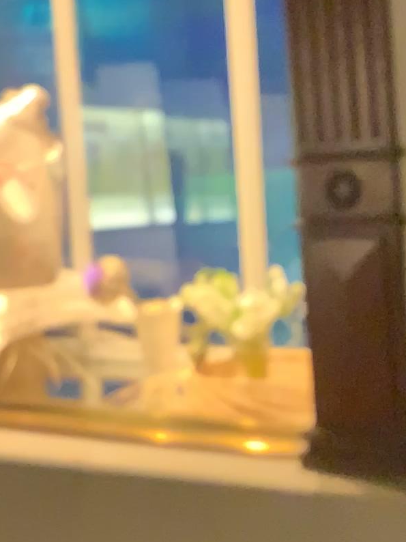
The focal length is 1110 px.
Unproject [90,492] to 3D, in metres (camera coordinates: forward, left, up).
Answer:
(2.86, 0.28, -0.56)

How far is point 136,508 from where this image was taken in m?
2.79

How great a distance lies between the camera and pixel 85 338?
3.75 m

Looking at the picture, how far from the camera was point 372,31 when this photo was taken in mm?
2423

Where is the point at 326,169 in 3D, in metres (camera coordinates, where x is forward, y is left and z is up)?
(2.51, -0.28, 0.23)

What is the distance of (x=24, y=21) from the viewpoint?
13.5 ft

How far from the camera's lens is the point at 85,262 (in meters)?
4.08

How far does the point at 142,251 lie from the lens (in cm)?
395

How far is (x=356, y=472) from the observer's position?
101 inches

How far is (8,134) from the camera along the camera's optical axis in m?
3.72

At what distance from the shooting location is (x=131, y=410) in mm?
3229

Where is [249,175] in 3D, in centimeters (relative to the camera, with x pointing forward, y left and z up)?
(364, -15, 31)
